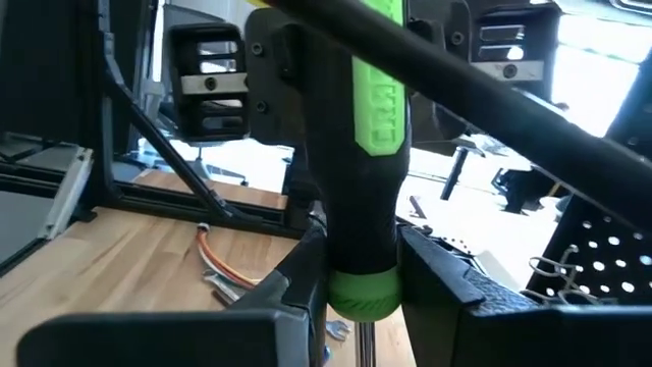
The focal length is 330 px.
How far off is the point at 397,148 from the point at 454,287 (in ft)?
0.115

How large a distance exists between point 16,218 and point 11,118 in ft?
7.490

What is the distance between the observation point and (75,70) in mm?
489

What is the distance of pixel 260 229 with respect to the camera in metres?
0.624

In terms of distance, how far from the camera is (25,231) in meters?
0.485

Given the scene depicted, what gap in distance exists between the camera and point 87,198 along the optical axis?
56.3 centimetres

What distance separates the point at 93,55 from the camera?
0.483 metres

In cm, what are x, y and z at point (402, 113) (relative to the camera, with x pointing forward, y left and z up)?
(8.1, -1.8, 1.8)

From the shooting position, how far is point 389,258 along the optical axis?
9.2 centimetres

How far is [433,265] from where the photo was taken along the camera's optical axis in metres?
0.075

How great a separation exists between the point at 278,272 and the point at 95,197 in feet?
2.093

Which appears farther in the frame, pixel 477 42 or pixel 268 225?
pixel 268 225

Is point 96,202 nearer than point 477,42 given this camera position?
No

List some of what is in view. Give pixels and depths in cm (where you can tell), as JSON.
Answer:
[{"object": "green collar", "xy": [363, 291], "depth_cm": 8.9}, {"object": "bare shaft", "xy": [363, 342]}]

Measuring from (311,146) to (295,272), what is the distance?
3.3 cm

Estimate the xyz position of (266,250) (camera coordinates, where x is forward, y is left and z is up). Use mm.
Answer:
(581, 115, -114)

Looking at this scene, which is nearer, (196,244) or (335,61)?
(335,61)

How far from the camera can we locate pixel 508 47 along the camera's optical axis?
0.153 metres
